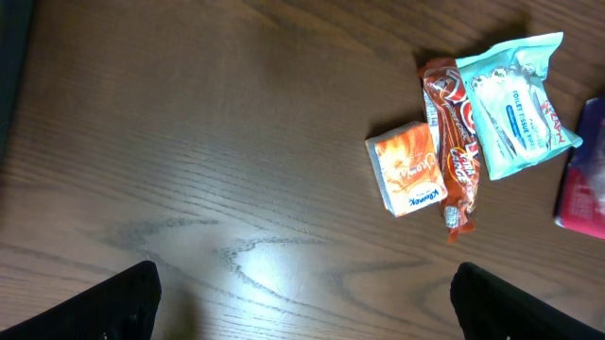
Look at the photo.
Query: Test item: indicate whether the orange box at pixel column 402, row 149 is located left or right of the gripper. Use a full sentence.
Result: In the photo, the orange box at pixel column 402, row 149 is found to the right of the gripper.
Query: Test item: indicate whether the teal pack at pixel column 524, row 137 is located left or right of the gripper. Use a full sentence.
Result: In the photo, the teal pack at pixel column 524, row 137 is found to the right of the gripper.
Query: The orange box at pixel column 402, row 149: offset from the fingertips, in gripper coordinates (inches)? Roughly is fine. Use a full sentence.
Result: In gripper coordinates, the offset from the fingertips to the orange box at pixel column 402, row 149 is 3 in to the right, 1 in down and 7 in forward.
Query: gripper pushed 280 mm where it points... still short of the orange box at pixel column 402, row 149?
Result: No
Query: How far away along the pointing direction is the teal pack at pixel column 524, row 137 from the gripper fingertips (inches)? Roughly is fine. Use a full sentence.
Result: To be level with the teal pack at pixel column 524, row 137, the gripper must still advance 7 in.
